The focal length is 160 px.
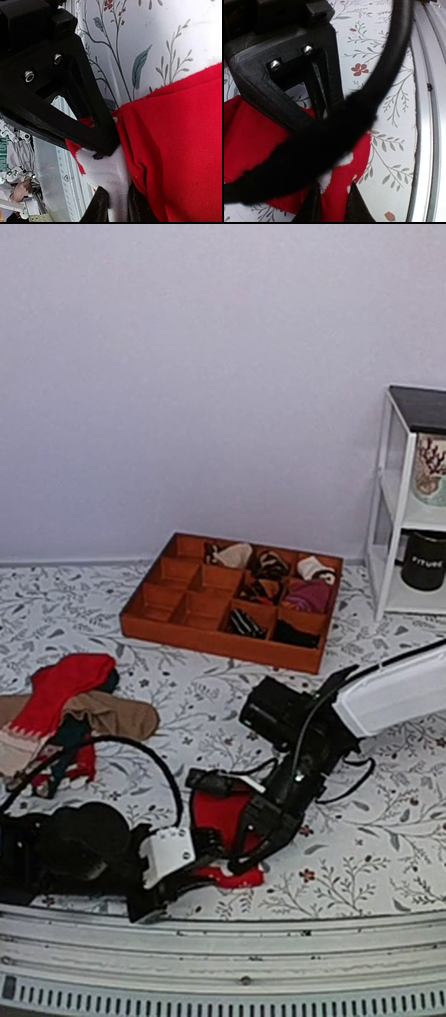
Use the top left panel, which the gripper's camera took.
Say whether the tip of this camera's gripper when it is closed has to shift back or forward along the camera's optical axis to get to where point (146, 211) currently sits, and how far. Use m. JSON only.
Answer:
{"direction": "back", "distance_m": 0.032}

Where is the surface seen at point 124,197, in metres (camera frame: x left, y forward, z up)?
(-0.007, 0.079, -0.048)

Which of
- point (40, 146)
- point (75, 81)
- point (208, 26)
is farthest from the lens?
point (40, 146)

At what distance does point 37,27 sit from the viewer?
7.3 cm

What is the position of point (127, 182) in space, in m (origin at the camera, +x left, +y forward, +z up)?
(-0.009, 0.081, -0.040)

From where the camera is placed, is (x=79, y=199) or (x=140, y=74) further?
(x=79, y=199)

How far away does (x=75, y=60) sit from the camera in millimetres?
94

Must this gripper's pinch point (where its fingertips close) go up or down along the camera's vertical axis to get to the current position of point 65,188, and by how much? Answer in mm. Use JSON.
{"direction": "down", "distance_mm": 74}

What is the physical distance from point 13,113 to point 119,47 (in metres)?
0.087

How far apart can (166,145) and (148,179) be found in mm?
21

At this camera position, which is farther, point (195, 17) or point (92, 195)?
point (92, 195)

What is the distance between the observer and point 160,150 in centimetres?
7.8

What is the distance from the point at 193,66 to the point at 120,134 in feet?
0.183

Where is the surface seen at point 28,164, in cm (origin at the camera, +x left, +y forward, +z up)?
(54.9, 91.4, -35.4)

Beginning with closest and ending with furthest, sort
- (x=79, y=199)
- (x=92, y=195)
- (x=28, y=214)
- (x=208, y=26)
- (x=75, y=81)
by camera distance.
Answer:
(x=208, y=26)
(x=75, y=81)
(x=92, y=195)
(x=79, y=199)
(x=28, y=214)

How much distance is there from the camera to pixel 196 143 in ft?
0.204

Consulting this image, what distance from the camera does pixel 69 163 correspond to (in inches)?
7.91

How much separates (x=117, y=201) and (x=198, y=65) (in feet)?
0.267

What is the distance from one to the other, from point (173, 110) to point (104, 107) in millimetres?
44

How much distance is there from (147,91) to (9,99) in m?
0.075

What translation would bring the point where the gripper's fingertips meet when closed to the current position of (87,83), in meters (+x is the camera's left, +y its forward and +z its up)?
(0.019, 0.003, 0.069)

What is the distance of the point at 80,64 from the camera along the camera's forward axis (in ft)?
0.313

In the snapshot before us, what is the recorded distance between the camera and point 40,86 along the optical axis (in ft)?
0.289

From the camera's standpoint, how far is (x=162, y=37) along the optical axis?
0.077m

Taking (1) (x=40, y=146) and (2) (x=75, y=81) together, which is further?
(1) (x=40, y=146)

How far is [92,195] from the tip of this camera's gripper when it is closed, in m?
0.080

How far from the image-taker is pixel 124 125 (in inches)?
3.67
